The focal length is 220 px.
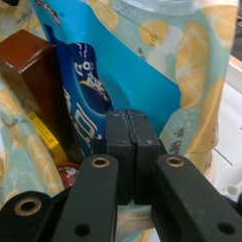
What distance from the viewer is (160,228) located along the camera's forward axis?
74 millimetres

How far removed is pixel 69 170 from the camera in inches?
10.58

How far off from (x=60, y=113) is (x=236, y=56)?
58.00 inches

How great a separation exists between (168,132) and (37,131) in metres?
0.199

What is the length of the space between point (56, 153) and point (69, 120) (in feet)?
0.185

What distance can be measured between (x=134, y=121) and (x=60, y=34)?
124 mm

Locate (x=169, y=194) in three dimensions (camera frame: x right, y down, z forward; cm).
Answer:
(1.4, 2.1, 6.3)

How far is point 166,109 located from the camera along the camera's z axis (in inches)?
4.41

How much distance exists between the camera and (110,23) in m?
0.137

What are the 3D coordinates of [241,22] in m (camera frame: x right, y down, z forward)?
(0.876, -0.718, 1.626)

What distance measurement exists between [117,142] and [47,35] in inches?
7.13

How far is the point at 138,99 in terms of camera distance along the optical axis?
0.138m

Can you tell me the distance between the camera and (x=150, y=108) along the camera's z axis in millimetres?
125

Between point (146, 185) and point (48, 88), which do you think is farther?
point (48, 88)

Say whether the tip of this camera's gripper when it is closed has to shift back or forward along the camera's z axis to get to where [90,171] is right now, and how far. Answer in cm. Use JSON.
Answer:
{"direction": "back", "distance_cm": 4.6}

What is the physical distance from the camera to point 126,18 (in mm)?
127

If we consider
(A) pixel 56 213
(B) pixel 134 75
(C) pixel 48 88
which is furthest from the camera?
(C) pixel 48 88

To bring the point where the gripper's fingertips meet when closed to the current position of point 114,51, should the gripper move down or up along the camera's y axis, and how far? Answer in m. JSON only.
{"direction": "up", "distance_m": 0.051}

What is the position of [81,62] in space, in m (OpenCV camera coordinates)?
(-0.032, -0.047, 0.174)

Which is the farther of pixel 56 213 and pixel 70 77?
pixel 70 77

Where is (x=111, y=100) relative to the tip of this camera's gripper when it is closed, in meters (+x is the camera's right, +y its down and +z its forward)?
(-0.011, -0.022, 0.054)

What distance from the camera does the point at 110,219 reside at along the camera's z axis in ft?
0.164

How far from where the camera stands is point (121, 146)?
0.266ft

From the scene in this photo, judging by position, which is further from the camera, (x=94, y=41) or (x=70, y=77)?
(x=70, y=77)

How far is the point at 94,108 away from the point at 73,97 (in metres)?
0.034

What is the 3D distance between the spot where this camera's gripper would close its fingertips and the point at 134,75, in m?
0.043

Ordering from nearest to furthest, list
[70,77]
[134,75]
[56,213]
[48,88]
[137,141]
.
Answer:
[56,213] < [137,141] < [134,75] < [70,77] < [48,88]
